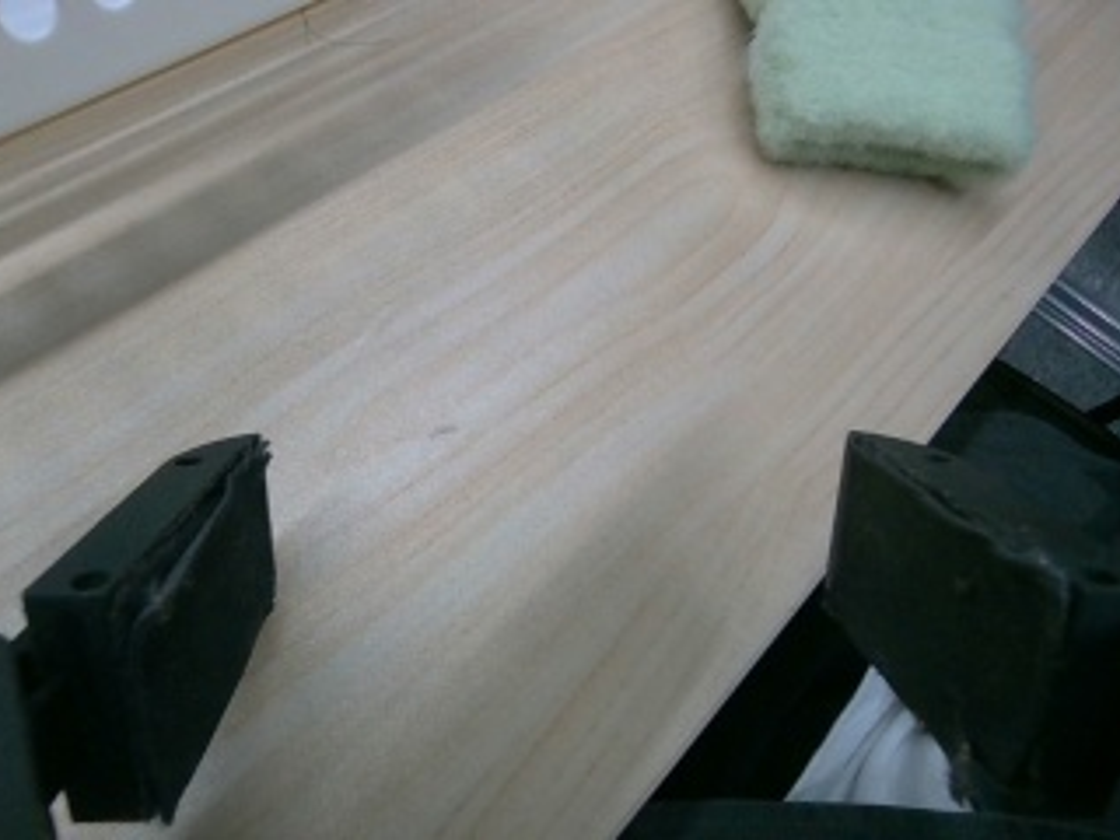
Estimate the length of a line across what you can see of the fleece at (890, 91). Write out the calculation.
True size ≈ 5.9 cm
Endpoints: (754, 91), (1030, 91)
Size in pixels = 1030 − 754 = 276 px
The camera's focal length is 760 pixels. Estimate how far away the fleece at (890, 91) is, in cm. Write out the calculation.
Distance from the camera = focal length × true size ÷ size in pixels = 760 × 5.9 ÷ 276 = 16.2 cm
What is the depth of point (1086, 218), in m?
0.16
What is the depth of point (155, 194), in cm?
13.3
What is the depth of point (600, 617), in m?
0.11
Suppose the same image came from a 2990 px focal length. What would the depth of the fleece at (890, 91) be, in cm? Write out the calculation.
Distance from the camera = focal length × true size ÷ size in pixels = 2990 × 5.9 ÷ 276 = 63.9 cm
